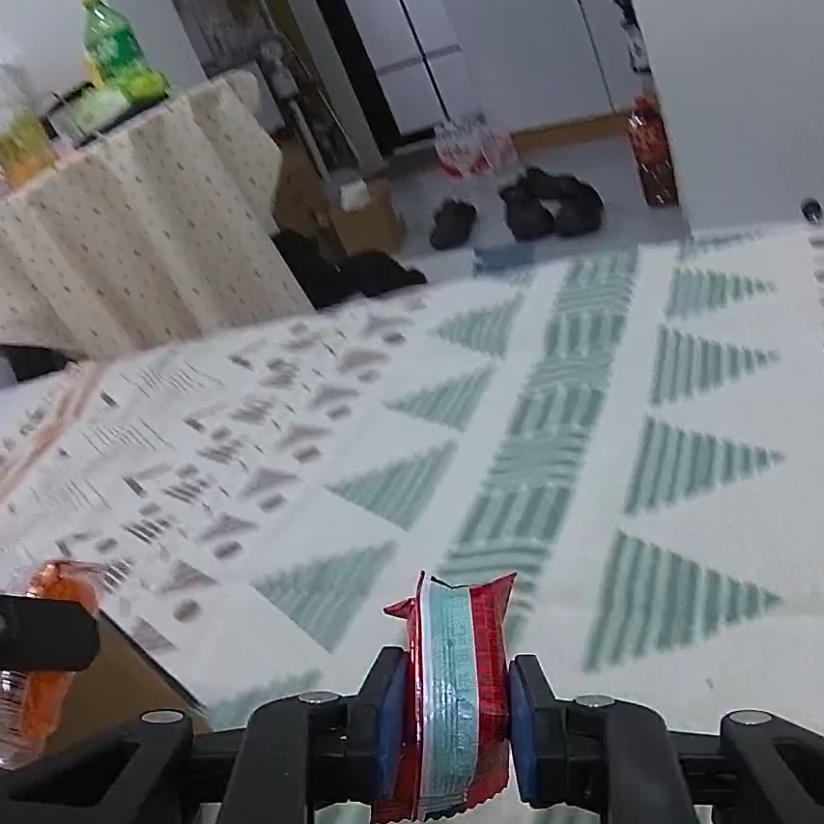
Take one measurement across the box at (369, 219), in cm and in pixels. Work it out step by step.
Actual size: about 18.7 cm
Endpoints: (336, 232), (395, 210)
Size in pixels = sqrt((395 - 336)^2 + (232 - 210)^2) = 63 px
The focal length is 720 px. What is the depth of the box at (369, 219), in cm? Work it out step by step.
Depth = focal length * actual size / size in pixels = 720 * 18.7 / 63 = 213.7 cm
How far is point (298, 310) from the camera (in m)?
1.001
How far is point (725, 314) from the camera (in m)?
0.404
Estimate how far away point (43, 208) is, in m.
0.770
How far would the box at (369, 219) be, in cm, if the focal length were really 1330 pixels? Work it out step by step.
Depth = focal length * actual size / size in pixels = 1330 * 18.7 / 63 = 394.8 cm
